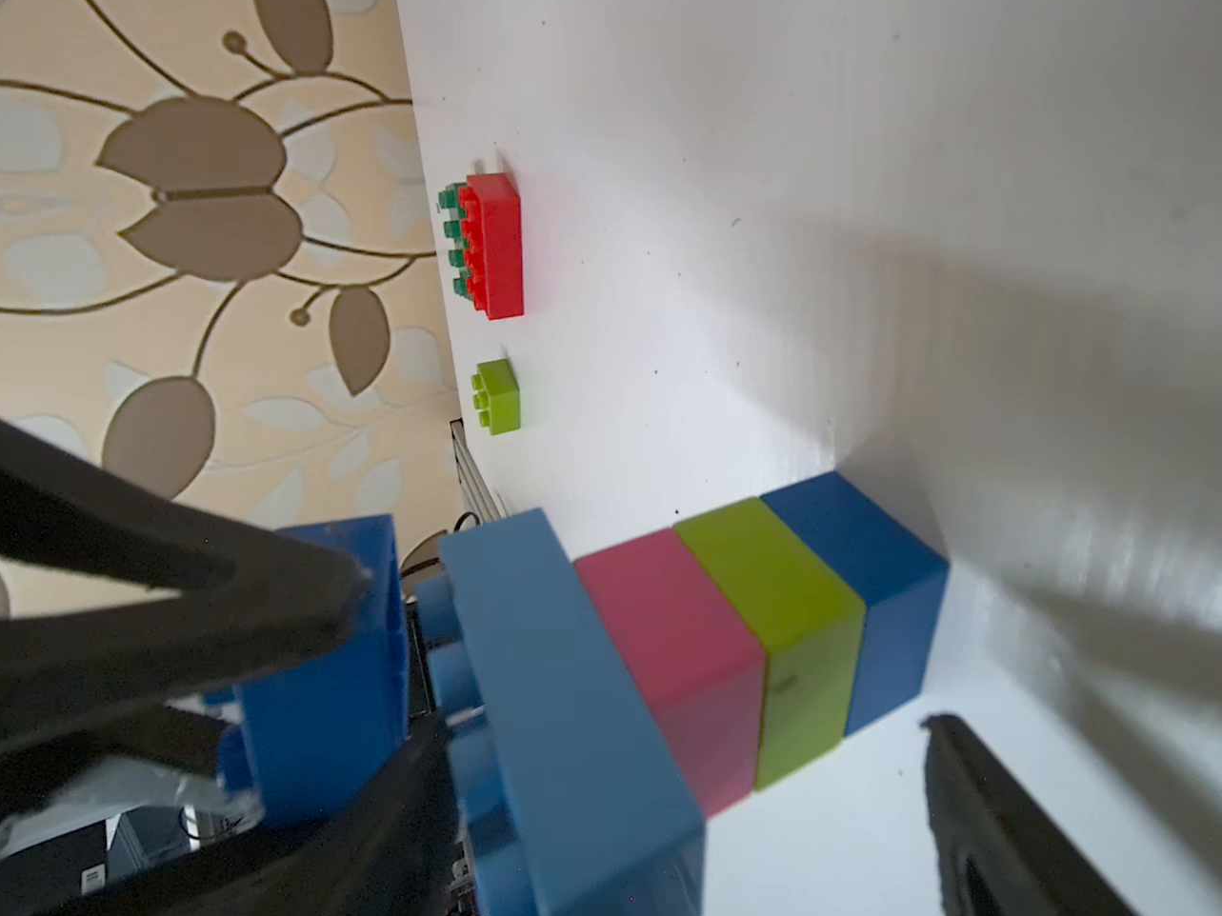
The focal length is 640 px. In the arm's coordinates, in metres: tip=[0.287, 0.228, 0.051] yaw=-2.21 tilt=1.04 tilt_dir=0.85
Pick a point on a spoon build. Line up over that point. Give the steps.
Spoon build: pixel (672, 648)
Going straight down, the gripper lands at: (704, 751)
Error right in the picture ≈ -0.001 m
Error up in the picture ≈ 0.019 m
Picture right, in the arm's axes = (cos(yaw), sin(yaw)) = (cos(-2.21), sin(-2.21)) = (-0.597, -0.803)
Picture up, in the arm's axes = (-sin(yaw), cos(yaw)) = (0.803, -0.597)
Move = error right × picture right + error up × picture up = -0.001 × (-0.597, -0.803) + 0.019 × (0.803, -0.597) = (0.016, -0.011) m
New position = tip + move = (0.287, 0.228) + (0.016, -0.011) = (0.303, 0.217) m
Distance to move = √(0.016² + (-0.011)²) = 0.019 m
Lined up already (within 0.02 m)? 0.019 < 0.02, so yes
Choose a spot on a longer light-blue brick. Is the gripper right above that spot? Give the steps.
Longer light-blue brick: pixel (572, 729)
Going straight down, the gripper lands at: (704, 751)
Error right in the picture ≈ 0.005 m (measured parallel to the ground, though from here the point appears left of the landing spot)
Error up in the picture ≈ 0.021 m
Picture right, in the arm's axes = (cos(yaw), sin(yaw)) = (cos(-2.21), sin(-2.21)) = (-0.597, -0.803)
Picture up, in the arm's axes = (-sin(yaw), cos(yaw)) = (0.803, -0.597)
Move = error right × picture right + error up × picture up = 0.005 × (-0.597, -0.803) + 0.021 × (0.803, -0.597) = (0.014, -0.017) m
New position = tip + move = (0.287, 0.228) + (0.014, -0.017) = (0.301, 0.211) m
Distance to move = √(0.014² + (-0.017)²) = 0.022 m
Lined up (within 0.02 m)? 0.022 ≥ 0.02, so no
